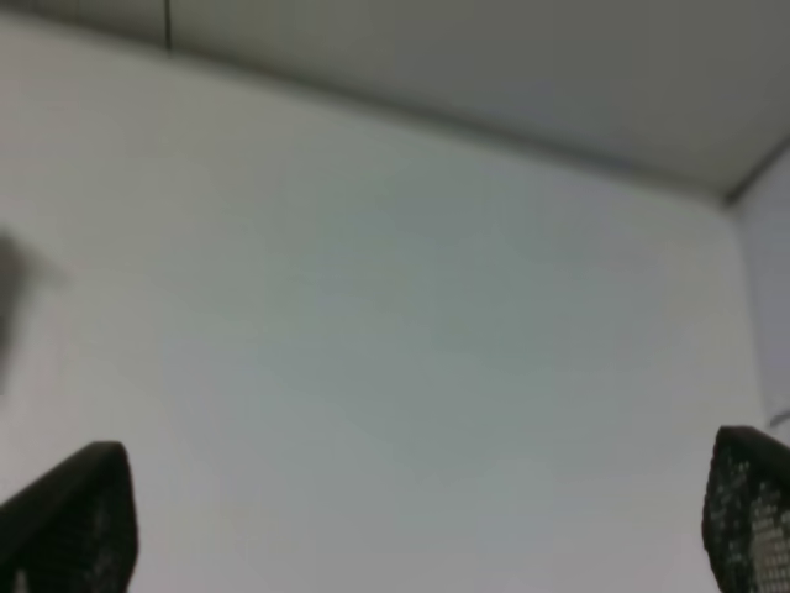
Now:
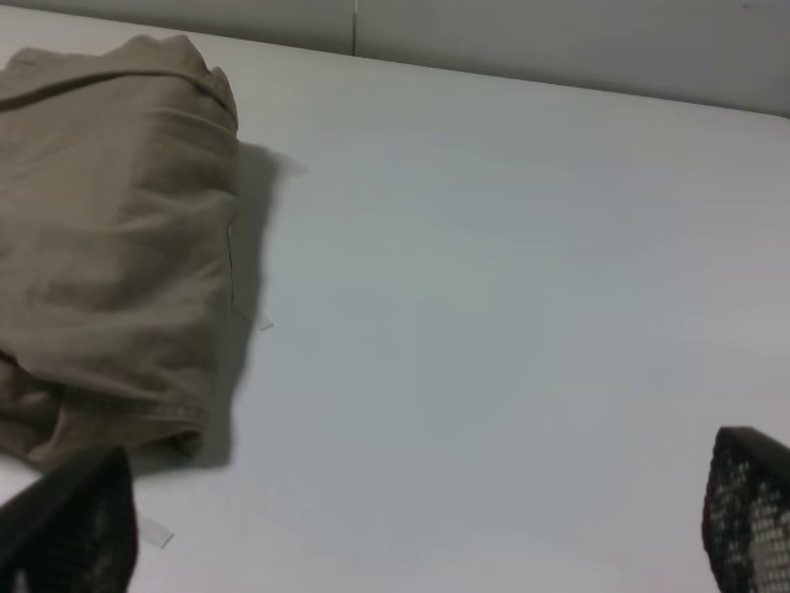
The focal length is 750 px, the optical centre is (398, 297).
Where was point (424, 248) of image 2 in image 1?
[210, 425]
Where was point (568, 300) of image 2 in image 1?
[400, 512]
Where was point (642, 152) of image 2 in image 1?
[524, 248]
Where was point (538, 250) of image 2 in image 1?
[372, 421]
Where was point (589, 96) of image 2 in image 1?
[469, 151]
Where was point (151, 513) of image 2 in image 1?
out of view
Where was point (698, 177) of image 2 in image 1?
[587, 292]
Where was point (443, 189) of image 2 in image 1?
[254, 312]
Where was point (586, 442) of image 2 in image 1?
out of view
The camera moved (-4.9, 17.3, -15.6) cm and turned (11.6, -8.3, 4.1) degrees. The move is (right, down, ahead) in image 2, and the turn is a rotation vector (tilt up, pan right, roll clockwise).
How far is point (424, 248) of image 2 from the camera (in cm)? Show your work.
In image 1: (210, 425)
Lens distortion: small
Without the rotation = (210, 425) rotated by (-11.6, 8.3, -4.1) degrees = (330, 594)
Disparity in y = 594 - 248 = 346 px
Pixels from centre = 594 - 297 = 297 px
Depth = (focal length * move down - pixels from centre * move ahead) / disparity = (750 * 17.3 - 297 * (-15.6)) / 346 = (12975 - (-4633.2)) / 346 = 17608.2 / 346 = 50.9 cm
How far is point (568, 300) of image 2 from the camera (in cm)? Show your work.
In image 1: (400, 512)
Lens distortion: small
Without the rotation = (400, 512) rotated by (-11.6, 8.3, -4.1) degrees = (537, 688)
Disparity in y = 688 - 300 = 388 px
Pixels from centre = 688 - 297 = 391 px
Depth = (focal length * move down - pixels from centre * move ahead) / disparity = (750 * 17.3 - 391 * (-15.6)) / 388 = (12975 - (-6099.6)) / 388 = 19074.6 / 388 = 49.2 cm
